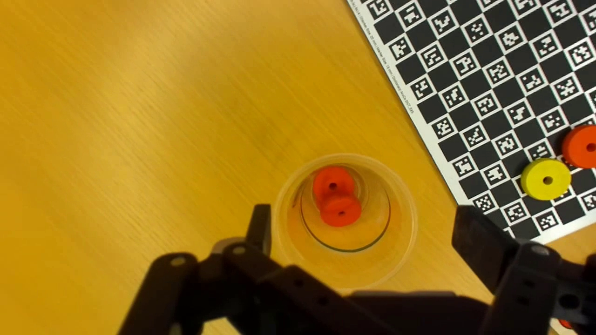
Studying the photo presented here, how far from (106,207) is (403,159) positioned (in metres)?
0.307

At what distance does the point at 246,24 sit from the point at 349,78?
0.108 m

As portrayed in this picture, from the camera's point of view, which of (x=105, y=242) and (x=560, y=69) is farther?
(x=105, y=242)

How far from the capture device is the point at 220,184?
13.47 inches

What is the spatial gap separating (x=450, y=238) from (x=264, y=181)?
187 mm

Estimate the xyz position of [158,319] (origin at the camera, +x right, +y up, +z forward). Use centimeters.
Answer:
(-3.5, -3.7, 8.4)

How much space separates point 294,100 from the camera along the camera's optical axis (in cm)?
32.2

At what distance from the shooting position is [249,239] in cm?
12.6

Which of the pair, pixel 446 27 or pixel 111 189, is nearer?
pixel 446 27

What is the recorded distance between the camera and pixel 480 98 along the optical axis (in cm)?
29.8

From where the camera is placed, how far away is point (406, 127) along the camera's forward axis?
1.037ft

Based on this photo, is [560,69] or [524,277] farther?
[560,69]

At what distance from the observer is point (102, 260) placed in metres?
0.369

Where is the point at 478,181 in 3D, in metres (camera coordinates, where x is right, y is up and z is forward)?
(0.163, -0.011, 0.310)

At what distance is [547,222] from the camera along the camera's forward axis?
30.8 centimetres

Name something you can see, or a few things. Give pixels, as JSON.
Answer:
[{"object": "transparent cup", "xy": [411, 219]}]

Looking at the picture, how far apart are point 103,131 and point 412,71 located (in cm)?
30.6

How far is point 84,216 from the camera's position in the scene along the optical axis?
36.4cm
